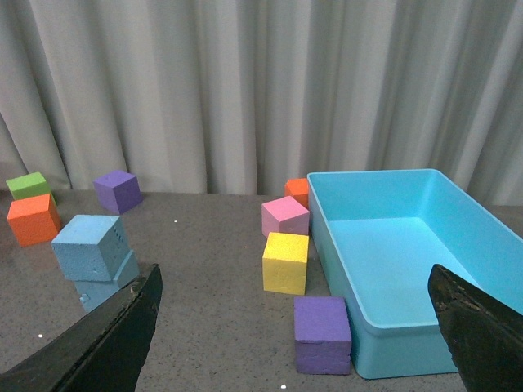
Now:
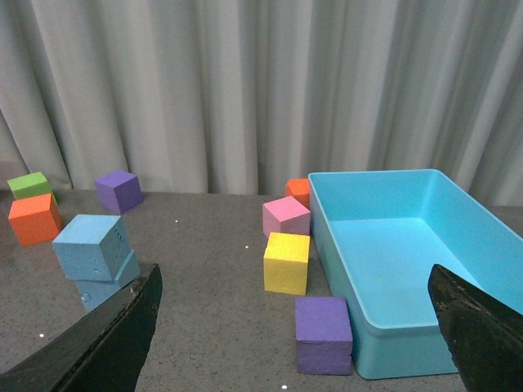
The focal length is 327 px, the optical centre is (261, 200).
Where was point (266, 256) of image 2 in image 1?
[265, 256]
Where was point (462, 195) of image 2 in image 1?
[460, 195]
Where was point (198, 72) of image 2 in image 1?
[197, 72]
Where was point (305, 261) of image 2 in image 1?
[304, 261]
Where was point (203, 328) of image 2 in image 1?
[202, 328]
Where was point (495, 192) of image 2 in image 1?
[494, 191]
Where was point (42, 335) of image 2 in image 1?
[40, 335]
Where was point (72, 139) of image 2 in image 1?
[71, 139]
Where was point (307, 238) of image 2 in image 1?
[306, 237]
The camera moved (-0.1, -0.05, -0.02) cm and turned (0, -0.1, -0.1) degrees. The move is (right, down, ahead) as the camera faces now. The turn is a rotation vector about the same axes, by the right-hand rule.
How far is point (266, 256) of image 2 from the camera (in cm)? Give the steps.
Match in image 1: (265, 256)
Lens distortion: small
Corrected for the turn = (265, 256) rotated by (0, 0.1, 0.1) degrees = (265, 256)
Parallax in x = 265 − 266 = -1 px, too small to triangulate
Depth ≈ 43.0 cm
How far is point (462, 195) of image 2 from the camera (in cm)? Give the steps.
Match in image 1: (460, 195)
Lens distortion: small
Corrected for the turn = (460, 195) rotated by (0, 0.1, 0.1) degrees = (461, 195)
Parallax in x = 461 − 462 = -1 px, too small to triangulate
Depth ≈ 50.7 cm
